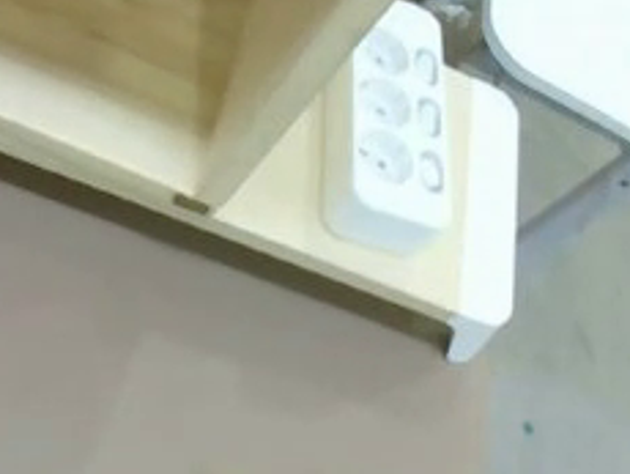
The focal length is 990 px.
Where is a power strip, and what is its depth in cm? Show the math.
Position in the image: (406, 121)
Edges: (327, 128), (445, 128)
Apparent size = 445 - 327 = 118 px
Actual size: about 7.6 cm
Distance = focal length * actual size / apparent size = 990 * 7.6 / 118 = 63.8 cm
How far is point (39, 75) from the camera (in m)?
0.538
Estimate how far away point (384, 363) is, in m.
0.634
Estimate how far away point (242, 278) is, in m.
0.619
